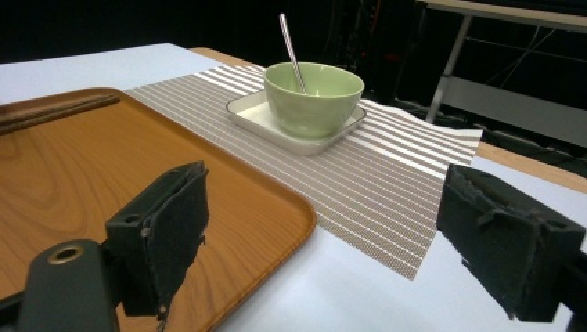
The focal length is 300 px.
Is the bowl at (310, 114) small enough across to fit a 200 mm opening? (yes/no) Yes
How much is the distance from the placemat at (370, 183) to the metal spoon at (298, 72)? 182 mm
